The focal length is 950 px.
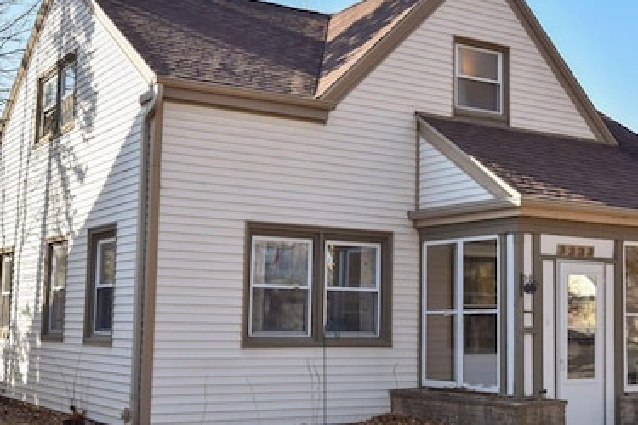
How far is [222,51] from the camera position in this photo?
44.7ft

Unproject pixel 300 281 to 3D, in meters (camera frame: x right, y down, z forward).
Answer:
(-0.25, 0.93, 12.87)

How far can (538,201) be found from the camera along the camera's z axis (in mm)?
11560

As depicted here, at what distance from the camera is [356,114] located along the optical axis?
44.1 feet

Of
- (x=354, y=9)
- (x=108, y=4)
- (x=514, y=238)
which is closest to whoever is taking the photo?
(x=514, y=238)

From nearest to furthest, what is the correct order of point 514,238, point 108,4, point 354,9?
point 514,238, point 108,4, point 354,9

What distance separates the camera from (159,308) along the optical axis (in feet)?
38.5

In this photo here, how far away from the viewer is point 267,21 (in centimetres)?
1592

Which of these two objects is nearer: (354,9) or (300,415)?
(300,415)

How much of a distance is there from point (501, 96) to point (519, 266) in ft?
13.3

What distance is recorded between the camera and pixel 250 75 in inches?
514

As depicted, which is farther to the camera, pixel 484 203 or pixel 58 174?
pixel 58 174

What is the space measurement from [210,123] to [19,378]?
22.5 ft

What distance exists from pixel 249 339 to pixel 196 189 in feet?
6.69

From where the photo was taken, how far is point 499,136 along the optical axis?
1414cm

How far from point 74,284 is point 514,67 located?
299 inches

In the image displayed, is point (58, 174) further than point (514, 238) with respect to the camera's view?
Yes

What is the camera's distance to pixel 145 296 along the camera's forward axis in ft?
38.3

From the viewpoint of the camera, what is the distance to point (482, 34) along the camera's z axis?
48.4 ft

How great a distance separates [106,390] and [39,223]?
15.2ft

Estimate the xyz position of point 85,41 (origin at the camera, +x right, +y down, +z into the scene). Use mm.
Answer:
(-3618, -2669, 14999)

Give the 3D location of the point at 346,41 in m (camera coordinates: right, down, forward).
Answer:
(0.43, -2.72, 14.98)

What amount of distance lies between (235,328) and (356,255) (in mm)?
2108
